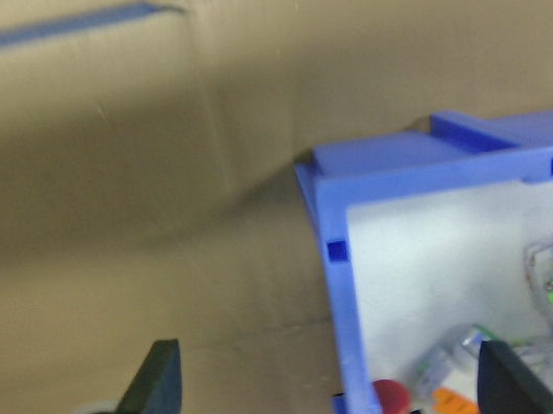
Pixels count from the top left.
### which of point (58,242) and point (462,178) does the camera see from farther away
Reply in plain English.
I think point (58,242).

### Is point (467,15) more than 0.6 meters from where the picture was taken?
No

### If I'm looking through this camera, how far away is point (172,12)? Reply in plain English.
About 0.299 meters from the camera.

